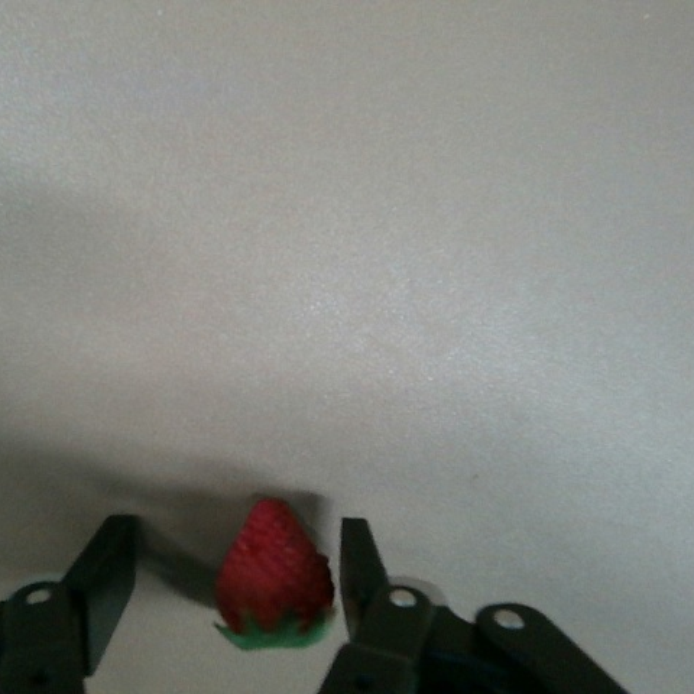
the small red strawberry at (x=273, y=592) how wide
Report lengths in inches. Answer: About 1.1 inches.
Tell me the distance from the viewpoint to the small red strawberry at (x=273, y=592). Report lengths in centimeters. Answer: About 13.2 centimeters.
